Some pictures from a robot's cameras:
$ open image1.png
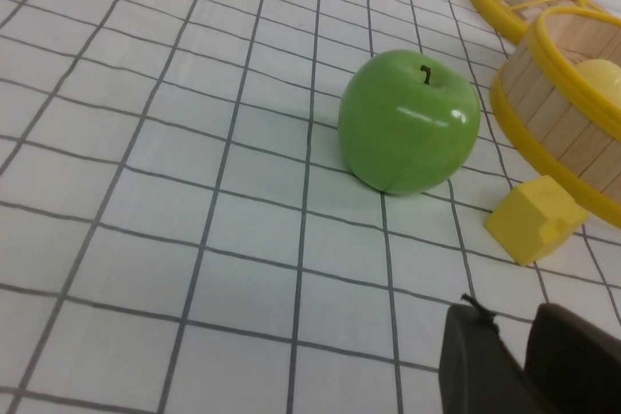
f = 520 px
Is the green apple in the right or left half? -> Right
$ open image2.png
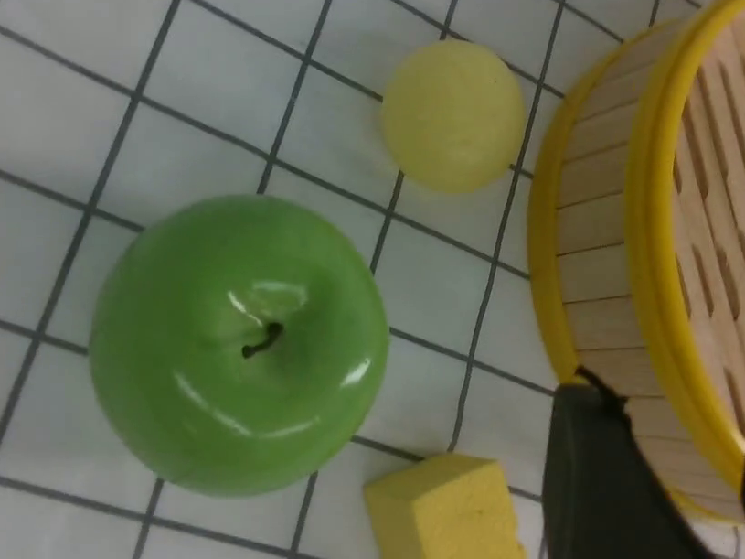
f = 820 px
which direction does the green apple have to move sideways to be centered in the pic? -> Right
